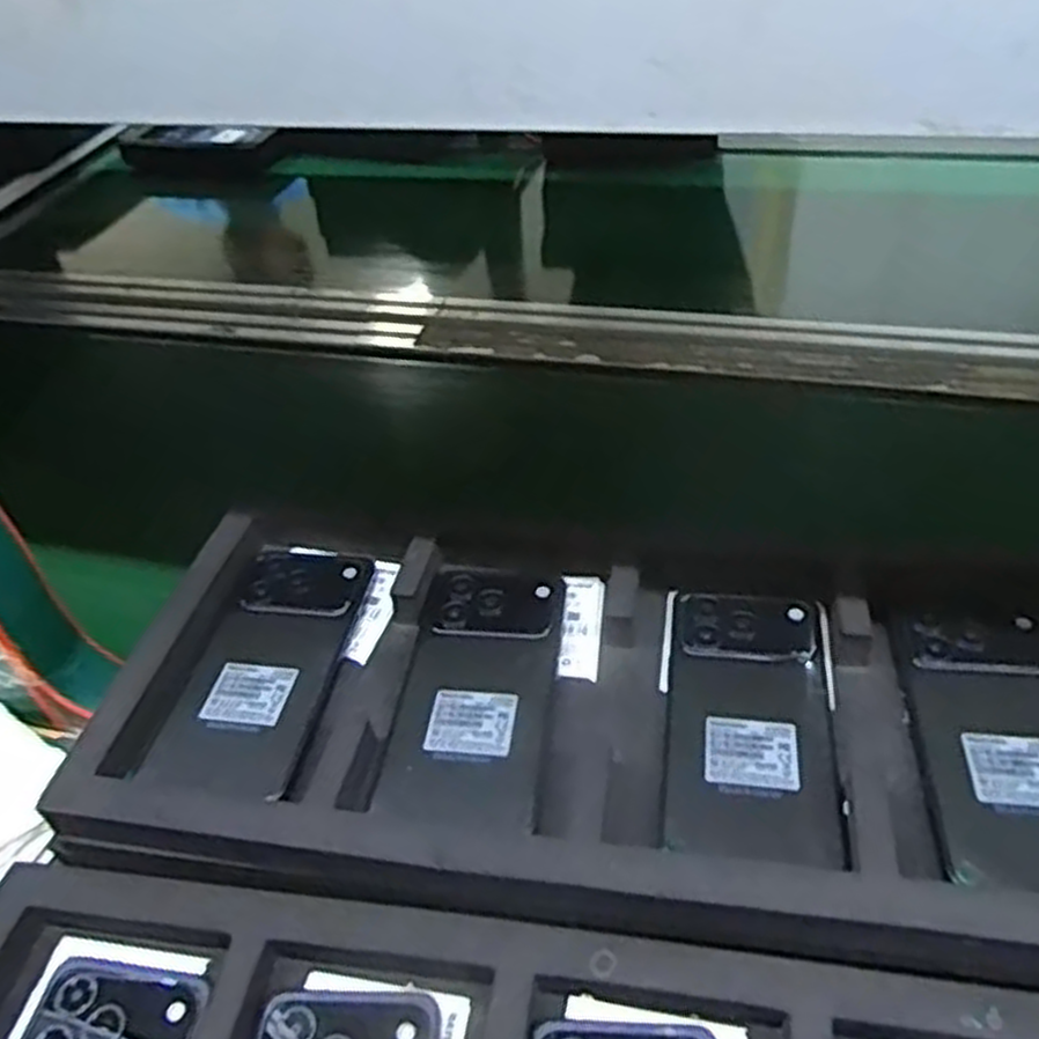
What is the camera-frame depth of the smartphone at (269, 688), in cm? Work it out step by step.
Edge pixels: (335, 553), (206, 792)
Physical size across the view ≈ 14.0 cm
Apparent size = sqrt((335 - 206)^2 + (792 - 553)^2) = 272 px
Focal length ≈ 910 px
Distance = focal length * physical size / apparent size = 910 * 14.0 / 272 = 46.8 cm
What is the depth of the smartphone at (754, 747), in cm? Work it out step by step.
Edge pixels: (754, 594), (754, 858)
Physical size across the view ≈ 12.4 cm
Apparent size = 858 - 594 = 264 px
Distance = focal length * physical size / apparent size = 910 * 12.4 / 264 = 42.7 cm
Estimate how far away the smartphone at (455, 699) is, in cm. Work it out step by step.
Edge pixels: (488, 569), (449, 826)
Physical size across the view ≈ 12.8 cm
Apparent size = sqrt((488 - 449)^2 + (826 - 569)^2) = 260 px
Distance = focal length * physical size / apparent size = 910 * 12.8 / 260 = 44.8 cm
